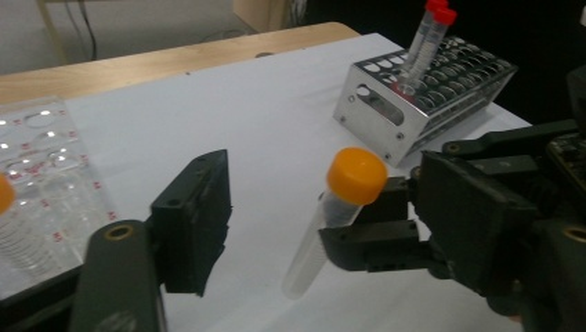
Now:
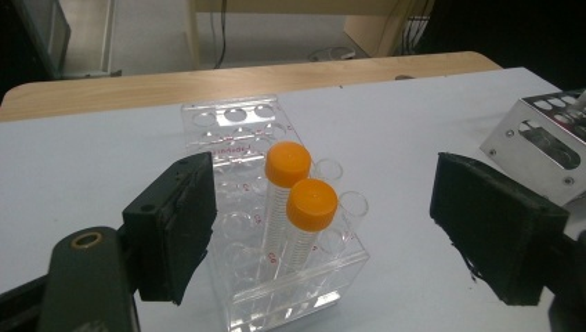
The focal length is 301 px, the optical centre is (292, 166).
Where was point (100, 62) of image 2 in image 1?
out of view
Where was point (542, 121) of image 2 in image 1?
[372, 83]
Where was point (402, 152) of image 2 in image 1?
[254, 135]
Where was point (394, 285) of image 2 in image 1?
[236, 281]
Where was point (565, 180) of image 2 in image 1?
[398, 136]
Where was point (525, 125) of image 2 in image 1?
[366, 89]
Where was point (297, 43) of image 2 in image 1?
[185, 29]
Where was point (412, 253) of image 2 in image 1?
[258, 241]
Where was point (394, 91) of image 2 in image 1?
[249, 71]
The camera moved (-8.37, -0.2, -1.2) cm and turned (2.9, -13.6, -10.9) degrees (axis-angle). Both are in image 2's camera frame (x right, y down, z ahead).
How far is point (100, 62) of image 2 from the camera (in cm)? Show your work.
In image 1: out of view, so can't triangulate
Depth ≈ 153.3 cm
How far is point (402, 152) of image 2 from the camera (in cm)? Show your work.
In image 1: (254, 135)
Lens distortion: small
With the camera's turn undone = (254, 135) rotated by (-2.9, 13.6, 10.9) degrees = (330, 151)
Parallax in x = 330 - 402 = -72 px
Pixels from centre = 330 - 292 = 38 px
Depth = (focal length × move right - pixels from centre × move ahead) / parallax = (301 × (-8.37) - 38 × (-1.2)) / (-72) = (-2519.37 - (-45.6)) / (-72) = -2473.77 / (-72) = 34.4 cm
